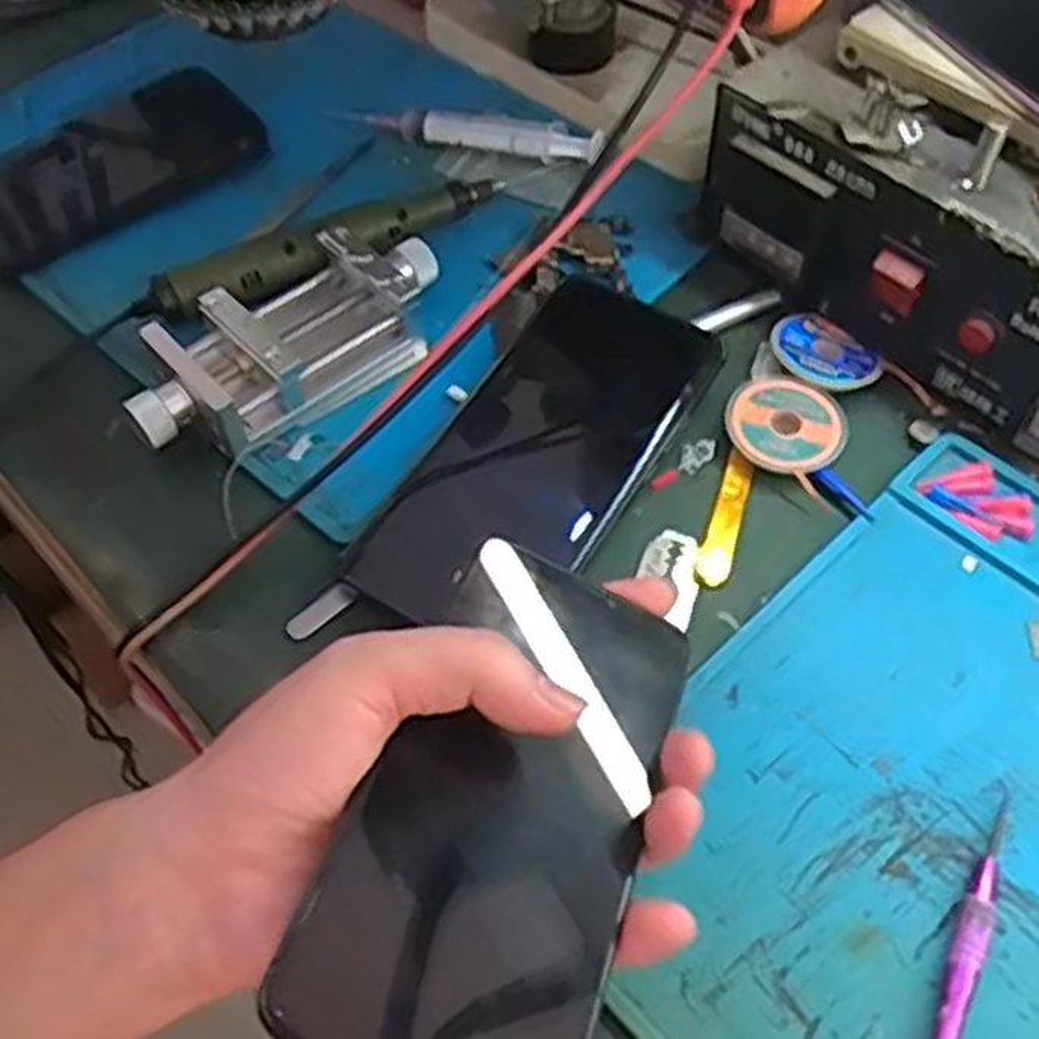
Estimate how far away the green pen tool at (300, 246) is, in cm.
47.4
